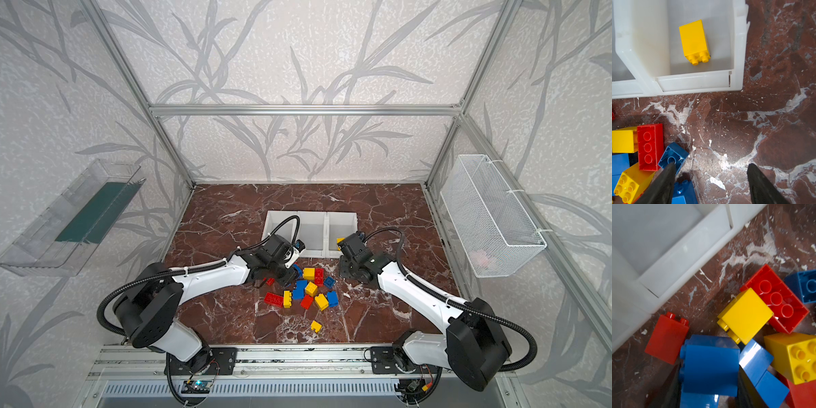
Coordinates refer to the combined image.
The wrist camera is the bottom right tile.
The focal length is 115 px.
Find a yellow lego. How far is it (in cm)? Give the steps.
Location: (746, 315)
Edge pixels: (727, 334), (762, 300)
Apparent span = sqrt((762 - 727)^2 + (334 - 300)^2) = 49 px
Real span: about 4.4 cm
Depth = focal length * real span / apparent span = 115 * 4.4 / 49 = 10.3 cm
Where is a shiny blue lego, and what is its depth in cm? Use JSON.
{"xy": [710, 362], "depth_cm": 8.1}
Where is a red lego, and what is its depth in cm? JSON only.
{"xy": [668, 340], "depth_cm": 11.6}
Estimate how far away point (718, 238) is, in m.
0.103
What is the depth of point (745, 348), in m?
0.119
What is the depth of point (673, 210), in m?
0.135
